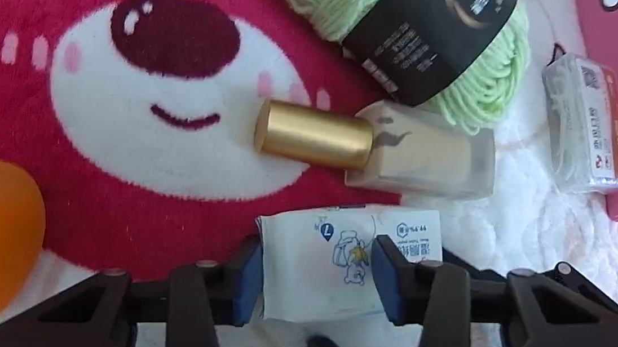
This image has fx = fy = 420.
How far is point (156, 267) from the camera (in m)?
0.14
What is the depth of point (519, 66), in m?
0.16
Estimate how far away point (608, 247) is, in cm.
24.6
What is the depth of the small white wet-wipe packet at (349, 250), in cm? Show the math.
Physical span: about 4.1 cm
Edges: (347, 207), (354, 315)
Span in the image = sqrt((354 - 347)^2 + (315 - 207)^2) = 108 px
Depth = focal length * physical span / span in the image = 420 * 4.1 / 108 = 15.9 cm
